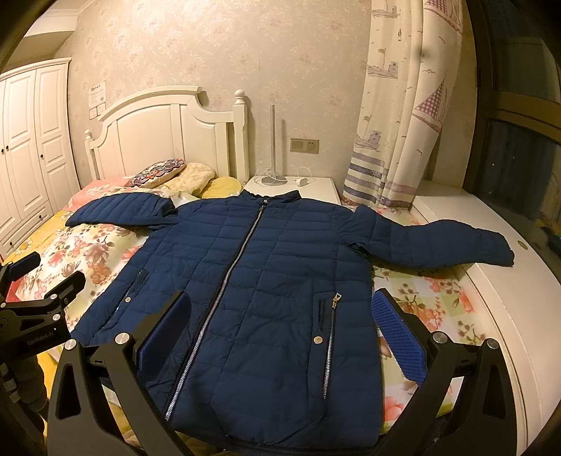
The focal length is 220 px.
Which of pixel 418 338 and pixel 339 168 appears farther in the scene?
pixel 339 168

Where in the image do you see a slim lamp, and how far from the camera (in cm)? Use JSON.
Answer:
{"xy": [272, 147], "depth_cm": 125.9}

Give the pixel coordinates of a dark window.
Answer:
(519, 168)

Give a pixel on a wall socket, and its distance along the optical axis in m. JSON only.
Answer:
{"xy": [304, 145], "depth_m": 1.255}

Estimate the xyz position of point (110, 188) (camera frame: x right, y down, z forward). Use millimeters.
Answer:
(-1220, -304, 1166)

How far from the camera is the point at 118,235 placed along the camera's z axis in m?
0.47

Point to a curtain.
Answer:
(403, 105)

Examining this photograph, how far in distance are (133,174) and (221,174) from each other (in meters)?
0.80

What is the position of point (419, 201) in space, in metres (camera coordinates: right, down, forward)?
(0.447, -0.096, 0.596)

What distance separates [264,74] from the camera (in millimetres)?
1034

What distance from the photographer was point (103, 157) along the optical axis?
1328mm

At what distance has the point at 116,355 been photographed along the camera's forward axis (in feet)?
0.16

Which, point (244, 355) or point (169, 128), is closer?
point (244, 355)

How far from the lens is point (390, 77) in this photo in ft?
2.35

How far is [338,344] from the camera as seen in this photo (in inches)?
10.69

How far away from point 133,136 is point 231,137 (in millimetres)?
819

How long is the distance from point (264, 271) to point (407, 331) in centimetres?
33.7

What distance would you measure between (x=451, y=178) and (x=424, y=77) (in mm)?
567

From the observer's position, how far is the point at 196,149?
1.28m

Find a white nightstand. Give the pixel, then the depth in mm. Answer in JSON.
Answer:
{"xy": [320, 190], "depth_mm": 1167}

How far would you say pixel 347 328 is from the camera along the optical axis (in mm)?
294

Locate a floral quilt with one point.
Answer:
[88, 252]
